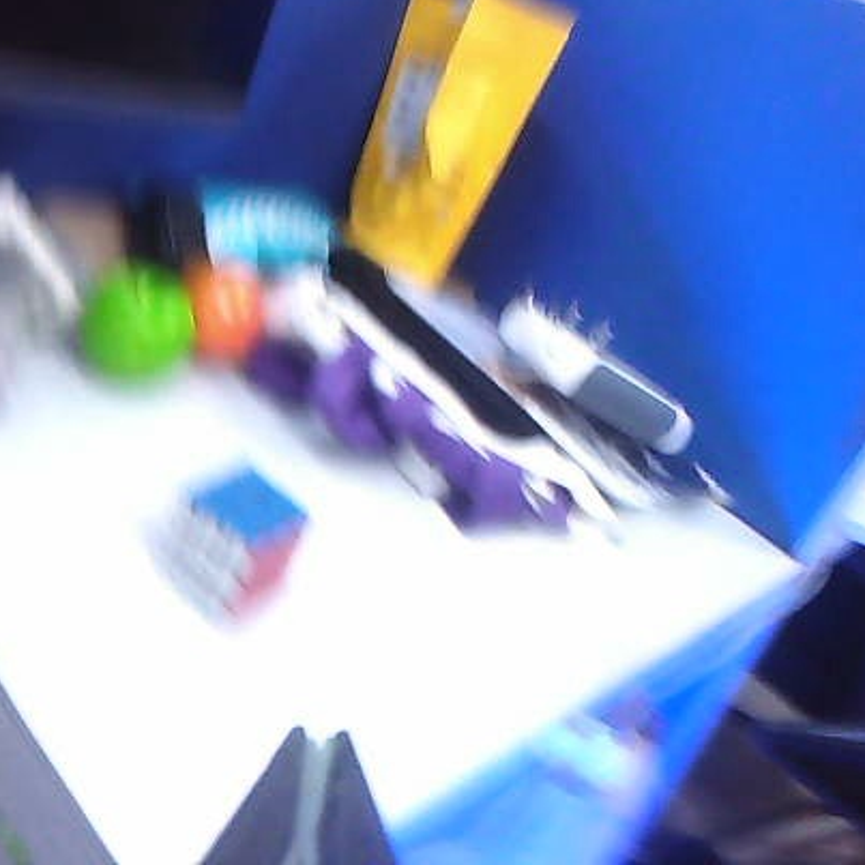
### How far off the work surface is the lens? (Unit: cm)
38.1 centimetres

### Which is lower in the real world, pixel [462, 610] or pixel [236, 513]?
Pixel [462, 610]

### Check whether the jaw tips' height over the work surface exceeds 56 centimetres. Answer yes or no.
No

